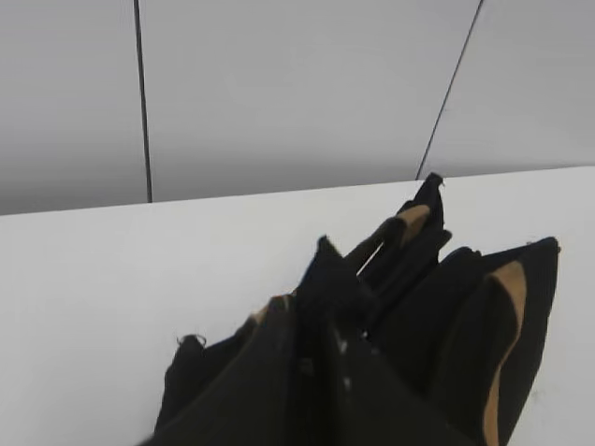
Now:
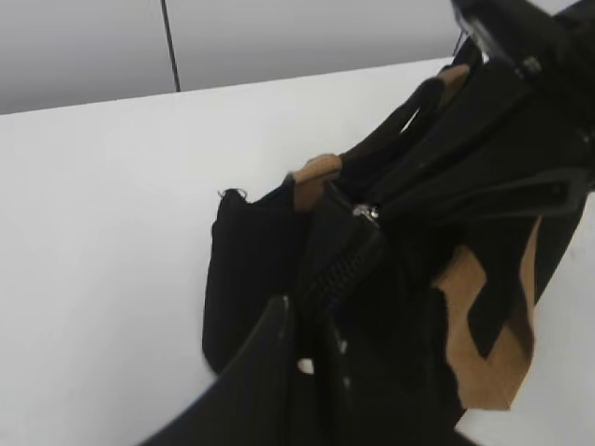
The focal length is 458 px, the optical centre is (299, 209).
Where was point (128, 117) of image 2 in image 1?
[92, 228]
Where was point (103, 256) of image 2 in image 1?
[43, 383]
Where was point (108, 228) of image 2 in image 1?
[54, 350]
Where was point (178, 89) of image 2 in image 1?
[149, 198]
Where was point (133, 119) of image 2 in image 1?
[96, 230]
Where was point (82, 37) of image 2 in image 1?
[55, 150]
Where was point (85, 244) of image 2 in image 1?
[25, 368]
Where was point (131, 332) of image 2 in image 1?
out of view
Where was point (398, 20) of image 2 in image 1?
[361, 148]
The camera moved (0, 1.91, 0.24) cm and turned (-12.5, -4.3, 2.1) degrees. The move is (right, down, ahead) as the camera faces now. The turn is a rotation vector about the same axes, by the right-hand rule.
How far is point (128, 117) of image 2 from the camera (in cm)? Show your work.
In image 1: (92, 228)
Lens distortion: small
Without the rotation = (92, 228) rotated by (12.5, 4.3, -2.1) degrees = (129, 135)
Disparity in y = 135 - 117 = 18 px
Pixels from centre = 135 - 209 = -74 px
Depth = (focal length * move down - pixels from centre * move ahead) / disparity = (458 * 1.91 - (-74) * 0.24) / 18 = (874.78 - (-17.76)) / 18 = 892.54 / 18 = 49.6 cm
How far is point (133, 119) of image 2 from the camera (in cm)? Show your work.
In image 1: (96, 230)
Lens distortion: small
Without the rotation = (96, 230) rotated by (12.5, 4.3, -2.1) degrees = (133, 137)
Disparity in y = 137 - 119 = 18 px
Pixels from centre = 137 - 209 = -72 px
Depth = (focal length * move down - pixels from centre * move ahead) / disparity = (458 * 1.91 - (-72) * 0.24) / 18 = (874.78 - (-17.28)) / 18 = 892.06 / 18 = 49.6 cm
